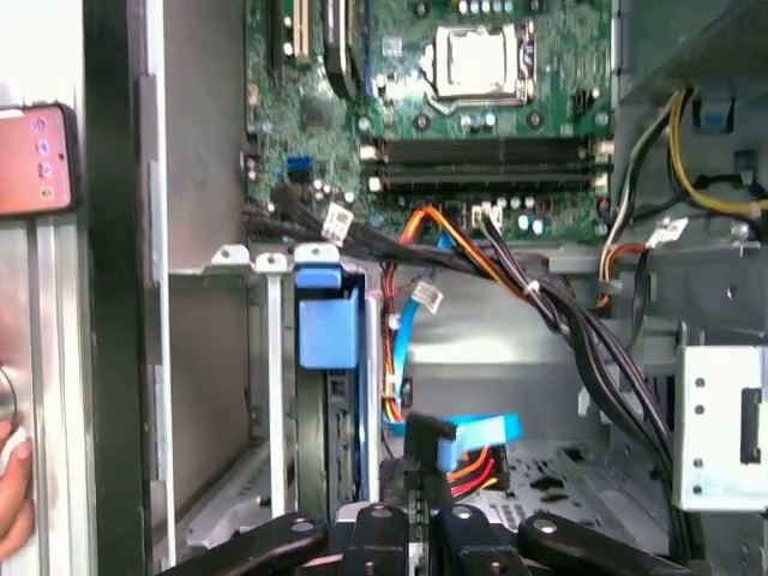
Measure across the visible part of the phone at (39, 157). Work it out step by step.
True size ≈ 7.7 cm
Opposite edges: (39, 106), (39, 214)
Size in pixels = 214 - 106 = 108 px
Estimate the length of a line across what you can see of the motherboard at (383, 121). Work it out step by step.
True size ≈ 24.2 cm
Opposite edges: (247, 121), (611, 121)
Size in pixels = 611 - 247 = 364 px
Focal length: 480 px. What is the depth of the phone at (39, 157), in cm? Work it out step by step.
Depth = focal length * true size / size in pixels = 480 * 7.7 / 108 = 34.2 cm
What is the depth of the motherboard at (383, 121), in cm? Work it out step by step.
Depth = focal length * true size / size in pixels = 480 * 24.2 / 364 = 31.9 cm
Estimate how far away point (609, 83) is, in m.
0.31
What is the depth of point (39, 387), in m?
0.36
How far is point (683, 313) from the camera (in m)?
0.23
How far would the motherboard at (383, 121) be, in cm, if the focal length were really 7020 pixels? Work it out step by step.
Depth = focal length * true size / size in pixels = 7020 * 24.2 / 364 = 466.7 cm
